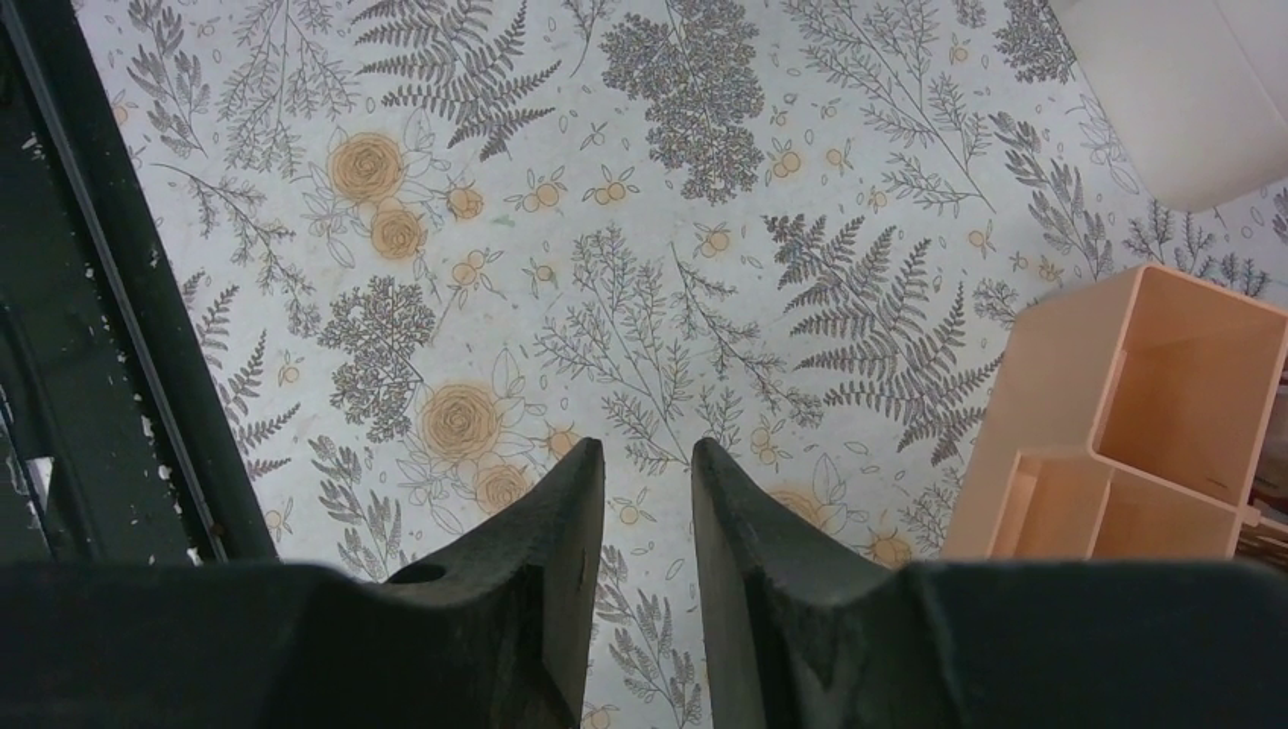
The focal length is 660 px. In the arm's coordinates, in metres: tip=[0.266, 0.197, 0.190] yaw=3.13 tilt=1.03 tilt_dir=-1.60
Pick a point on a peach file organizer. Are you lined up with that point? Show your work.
Peach file organizer: at (1111, 470)
Where the gripper would land if it went straight down: (645, 464)
Offset right in the picture ≈ 0.182 m
Offset up in the picture ≈ -0.006 m
Picture right, in the arm's axes = (cos(yaw), sin(yaw)) = (cos(3.13), sin(3.13)) = (-1.000, 0.012)
Picture up, in the arm's axes = (-sin(yaw), cos(yaw)) = (-0.012, -1.000)
Move = offset right × picture right + offset up × picture up = 0.182 × (-1.000, 0.012) + (-0.006) × (-0.012, -1.000) = (-0.182, 0.008) m
Goal = tip + move = (0.266, 0.197) + (-0.182, 0.008) = (0.084, 0.205) m
Length of the move = √((-0.182)² + 0.008²) = 0.182 m
Lined up (within 0.02 m)? 0.182 ≥ 0.02, so no
